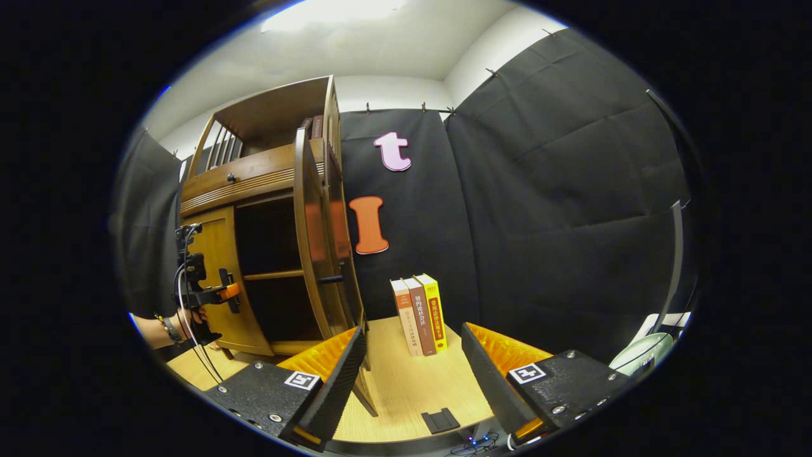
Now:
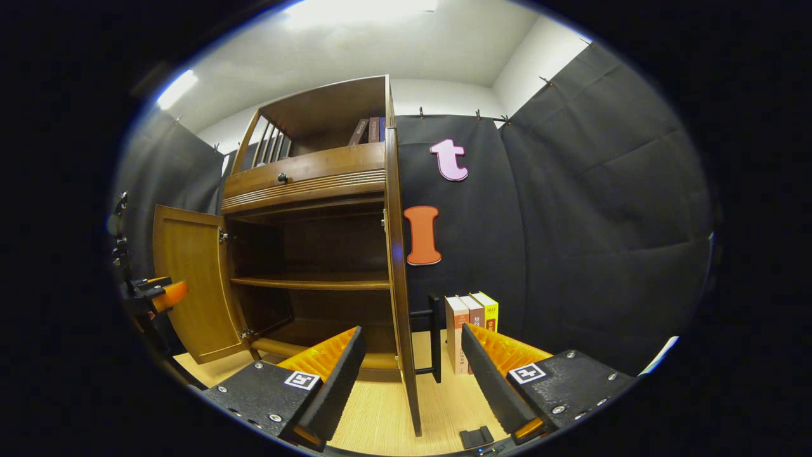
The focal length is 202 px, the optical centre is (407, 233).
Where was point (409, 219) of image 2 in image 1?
[355, 210]
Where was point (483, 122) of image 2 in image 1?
[428, 114]
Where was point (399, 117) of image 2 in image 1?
[345, 114]
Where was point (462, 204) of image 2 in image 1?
[406, 192]
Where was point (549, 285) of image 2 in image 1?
[498, 266]
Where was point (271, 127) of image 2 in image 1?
[224, 130]
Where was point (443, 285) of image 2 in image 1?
[393, 271]
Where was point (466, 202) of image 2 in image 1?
[410, 190]
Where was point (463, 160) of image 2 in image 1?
[406, 151]
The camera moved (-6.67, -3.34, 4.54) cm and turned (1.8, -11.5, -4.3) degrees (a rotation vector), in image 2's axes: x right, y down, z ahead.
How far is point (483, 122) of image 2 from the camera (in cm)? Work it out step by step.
In image 1: (428, 114)
Lens distortion: too large to triangulate
Estimated depth ≈ 115.1 cm
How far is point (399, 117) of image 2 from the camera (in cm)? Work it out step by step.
In image 1: (345, 114)
Lens distortion: too large to triangulate
Estimated depth ≈ 115.5 cm
